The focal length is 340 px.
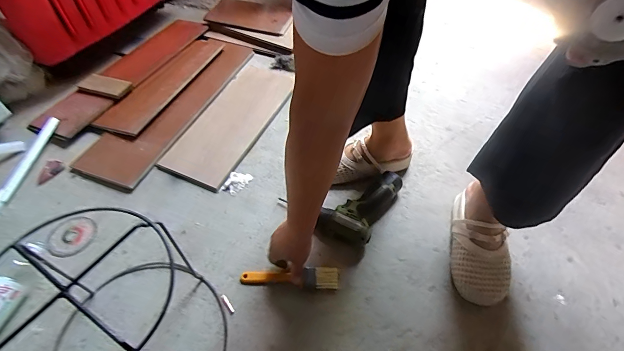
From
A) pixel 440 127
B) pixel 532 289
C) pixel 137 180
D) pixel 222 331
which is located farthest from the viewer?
pixel 440 127

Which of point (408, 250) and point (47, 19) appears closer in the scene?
point (408, 250)

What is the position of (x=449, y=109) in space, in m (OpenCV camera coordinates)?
(0.387, -0.185, 0.945)

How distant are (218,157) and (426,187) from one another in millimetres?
491

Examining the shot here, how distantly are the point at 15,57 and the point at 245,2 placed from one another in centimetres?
73.3

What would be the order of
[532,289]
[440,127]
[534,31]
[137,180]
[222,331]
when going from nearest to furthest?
[222,331], [532,289], [137,180], [440,127], [534,31]

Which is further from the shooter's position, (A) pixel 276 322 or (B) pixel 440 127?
(B) pixel 440 127

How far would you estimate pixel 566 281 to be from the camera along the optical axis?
65.2 cm

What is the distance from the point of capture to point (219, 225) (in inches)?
27.84

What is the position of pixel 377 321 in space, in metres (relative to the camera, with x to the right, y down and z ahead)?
(0.116, 0.259, 0.595)

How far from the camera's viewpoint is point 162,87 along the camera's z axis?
36.91 inches

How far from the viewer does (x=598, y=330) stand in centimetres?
59.2

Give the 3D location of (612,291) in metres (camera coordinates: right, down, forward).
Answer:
(0.570, 0.221, 0.640)

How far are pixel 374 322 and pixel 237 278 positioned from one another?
0.26m

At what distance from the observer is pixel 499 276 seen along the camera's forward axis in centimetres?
61.0

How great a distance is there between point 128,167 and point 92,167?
77mm

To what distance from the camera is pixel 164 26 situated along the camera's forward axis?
114.5 cm

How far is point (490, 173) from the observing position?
574mm

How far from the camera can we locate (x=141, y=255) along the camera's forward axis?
64.8cm

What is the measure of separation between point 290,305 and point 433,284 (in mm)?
274

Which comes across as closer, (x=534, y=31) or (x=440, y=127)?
(x=440, y=127)

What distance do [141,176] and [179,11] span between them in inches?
29.92

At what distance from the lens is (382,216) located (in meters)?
0.72
